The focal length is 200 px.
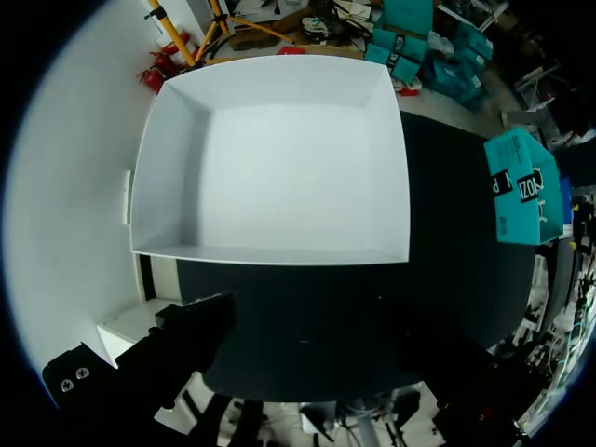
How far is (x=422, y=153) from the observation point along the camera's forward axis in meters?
0.346

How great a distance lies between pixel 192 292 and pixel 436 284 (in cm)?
52.2

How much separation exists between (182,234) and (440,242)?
53.6cm

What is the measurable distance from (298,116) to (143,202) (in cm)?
32.3

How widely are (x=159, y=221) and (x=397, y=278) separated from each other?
0.458 metres

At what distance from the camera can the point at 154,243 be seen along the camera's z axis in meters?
0.270

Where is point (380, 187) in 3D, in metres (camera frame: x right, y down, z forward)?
(0.122, -0.066, 0.291)

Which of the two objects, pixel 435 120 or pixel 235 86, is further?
pixel 435 120

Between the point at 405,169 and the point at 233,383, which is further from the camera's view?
the point at 233,383

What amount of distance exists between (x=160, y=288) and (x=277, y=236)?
51.55 inches

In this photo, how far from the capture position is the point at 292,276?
0.349m

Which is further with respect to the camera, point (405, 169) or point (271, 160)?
point (271, 160)

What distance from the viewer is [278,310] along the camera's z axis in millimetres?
350

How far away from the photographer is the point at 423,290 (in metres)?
0.347

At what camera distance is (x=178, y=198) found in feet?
1.103

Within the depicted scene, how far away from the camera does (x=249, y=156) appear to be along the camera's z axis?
0.346 meters

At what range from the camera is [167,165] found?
288mm

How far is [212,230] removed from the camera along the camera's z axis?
349 mm

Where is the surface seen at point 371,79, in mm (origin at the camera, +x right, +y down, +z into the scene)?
(114, -251, 246)

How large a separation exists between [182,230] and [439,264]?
0.541 metres

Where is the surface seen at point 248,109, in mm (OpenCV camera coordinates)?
(-115, -249, 344)

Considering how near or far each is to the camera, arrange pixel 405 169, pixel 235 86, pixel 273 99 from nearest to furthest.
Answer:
pixel 405 169 → pixel 235 86 → pixel 273 99

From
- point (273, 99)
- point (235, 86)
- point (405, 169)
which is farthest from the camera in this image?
point (273, 99)
